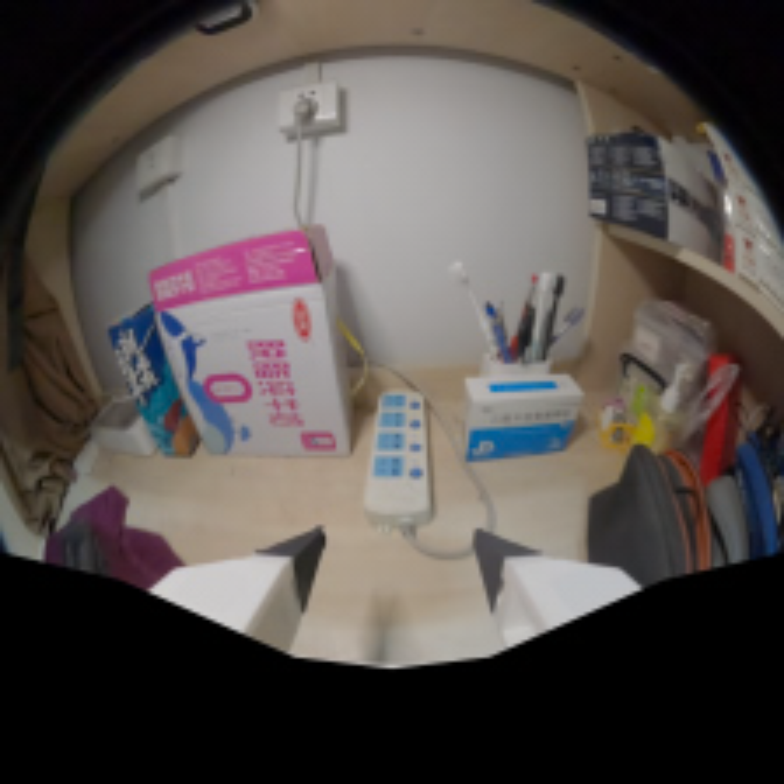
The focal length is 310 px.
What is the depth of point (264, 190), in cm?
35.4
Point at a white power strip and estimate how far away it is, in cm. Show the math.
Position in the image: (397, 474)
Endpoints: (373, 462), (429, 459)
Apparent size = √((429 - 373)² + (462 - 459)²) = 56 px
Physical size ≈ 6.3 cm
Distance from the camera = focal length · physical size / apparent size = 310 · 6.3 / 56 = 34.9 cm
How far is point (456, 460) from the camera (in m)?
0.38
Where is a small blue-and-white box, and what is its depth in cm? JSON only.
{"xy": [523, 414], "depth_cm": 33.4}
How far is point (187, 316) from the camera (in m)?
0.28
